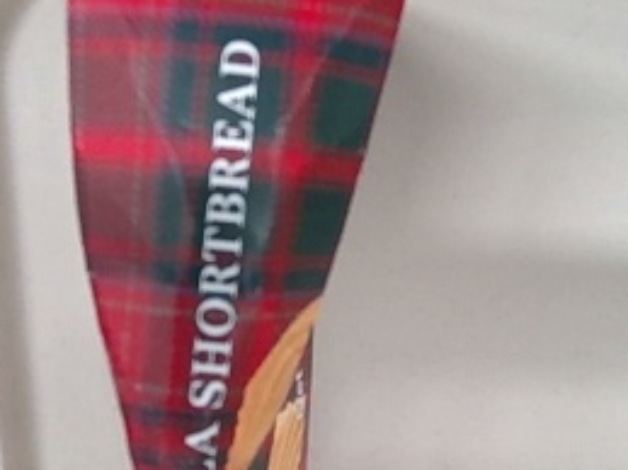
**Question:** Judging from the image, how far is the red cookie box at [233, 236] from the spot at [56, 39]? Round it.
**Answer:** 13 cm

**Question:** Camera distance of the red cookie box at [233, 236]? Round it.
**Answer:** 11 cm

**Question:** If I'm looking through this camera, how far away is the spot at [56, 39]? Round it.
**Answer:** 22 cm

